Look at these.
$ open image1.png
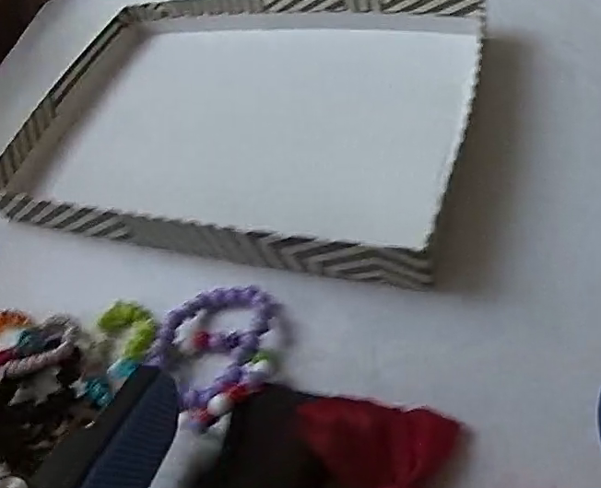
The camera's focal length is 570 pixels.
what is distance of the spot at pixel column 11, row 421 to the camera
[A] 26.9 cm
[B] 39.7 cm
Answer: A
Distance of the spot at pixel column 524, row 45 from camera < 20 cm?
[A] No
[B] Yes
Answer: A
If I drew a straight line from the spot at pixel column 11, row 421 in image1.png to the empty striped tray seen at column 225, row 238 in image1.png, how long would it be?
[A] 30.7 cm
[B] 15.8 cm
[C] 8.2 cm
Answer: B
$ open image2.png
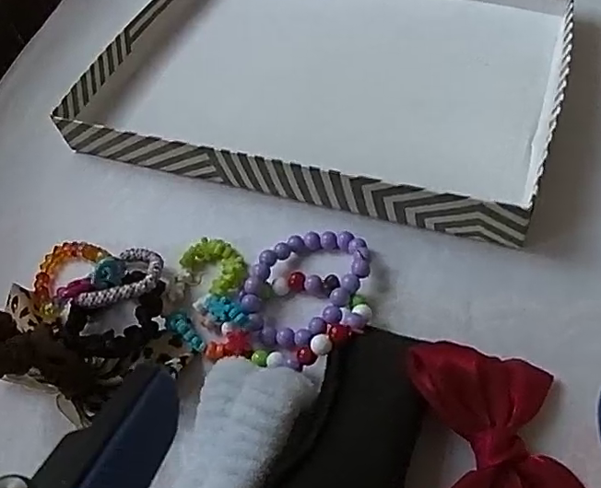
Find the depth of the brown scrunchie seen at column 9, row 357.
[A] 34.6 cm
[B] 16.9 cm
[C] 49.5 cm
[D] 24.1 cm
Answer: D
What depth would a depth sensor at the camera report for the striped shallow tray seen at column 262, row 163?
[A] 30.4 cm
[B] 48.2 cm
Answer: A
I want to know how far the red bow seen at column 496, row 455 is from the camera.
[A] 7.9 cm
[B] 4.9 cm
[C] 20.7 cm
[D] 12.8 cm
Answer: C
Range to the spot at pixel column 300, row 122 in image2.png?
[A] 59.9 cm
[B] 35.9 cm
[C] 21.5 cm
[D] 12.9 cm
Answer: B
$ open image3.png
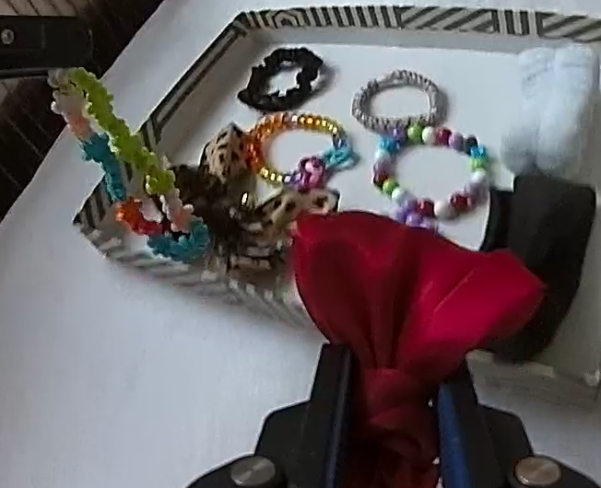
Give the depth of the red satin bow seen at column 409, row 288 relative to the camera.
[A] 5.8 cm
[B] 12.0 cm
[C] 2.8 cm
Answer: B
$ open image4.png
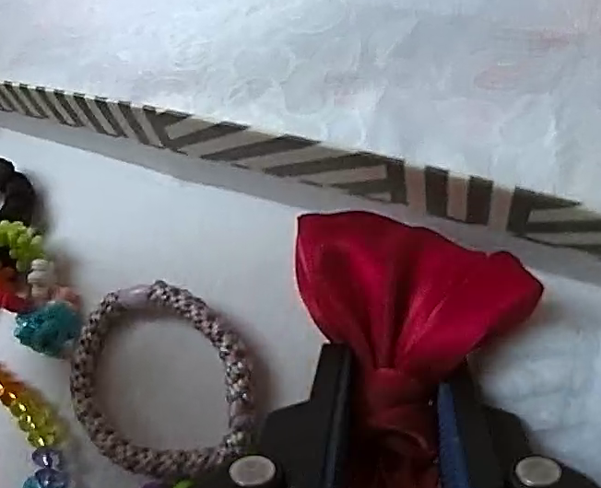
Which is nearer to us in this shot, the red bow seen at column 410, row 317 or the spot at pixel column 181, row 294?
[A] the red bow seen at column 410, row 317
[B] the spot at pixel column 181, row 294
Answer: A
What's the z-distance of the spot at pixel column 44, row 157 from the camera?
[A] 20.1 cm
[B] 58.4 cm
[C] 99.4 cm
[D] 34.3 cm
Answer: A
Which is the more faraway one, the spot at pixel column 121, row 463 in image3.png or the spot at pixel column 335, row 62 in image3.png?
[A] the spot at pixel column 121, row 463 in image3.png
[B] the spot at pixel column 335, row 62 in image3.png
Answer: B
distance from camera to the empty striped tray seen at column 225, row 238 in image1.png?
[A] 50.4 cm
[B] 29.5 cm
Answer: B
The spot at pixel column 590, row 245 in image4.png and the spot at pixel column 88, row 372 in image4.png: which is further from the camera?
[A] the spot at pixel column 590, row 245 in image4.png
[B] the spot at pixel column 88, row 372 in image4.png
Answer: B
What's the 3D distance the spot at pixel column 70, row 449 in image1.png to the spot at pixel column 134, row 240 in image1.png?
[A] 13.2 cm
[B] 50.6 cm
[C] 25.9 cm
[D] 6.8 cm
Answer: C
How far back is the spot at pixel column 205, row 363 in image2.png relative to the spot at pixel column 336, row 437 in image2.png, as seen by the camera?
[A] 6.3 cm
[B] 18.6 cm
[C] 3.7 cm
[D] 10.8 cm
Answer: A
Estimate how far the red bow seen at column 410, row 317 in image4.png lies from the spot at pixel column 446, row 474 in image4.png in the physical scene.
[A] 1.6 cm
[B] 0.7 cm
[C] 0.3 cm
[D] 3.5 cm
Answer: D
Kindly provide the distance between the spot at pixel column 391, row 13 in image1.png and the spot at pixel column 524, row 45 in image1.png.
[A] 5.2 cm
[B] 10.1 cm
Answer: B
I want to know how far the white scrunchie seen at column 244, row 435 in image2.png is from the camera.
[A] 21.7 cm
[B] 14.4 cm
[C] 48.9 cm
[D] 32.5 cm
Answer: A
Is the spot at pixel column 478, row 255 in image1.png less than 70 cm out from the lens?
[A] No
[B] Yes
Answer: B
